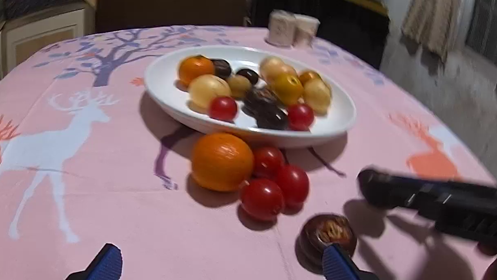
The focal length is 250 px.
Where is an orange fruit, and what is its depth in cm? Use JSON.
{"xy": [221, 159], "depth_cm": 17.2}
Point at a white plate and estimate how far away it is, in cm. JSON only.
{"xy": [160, 76], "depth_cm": 28.7}
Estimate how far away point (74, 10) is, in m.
0.94
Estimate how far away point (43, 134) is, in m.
0.22
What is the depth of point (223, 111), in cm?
22.8
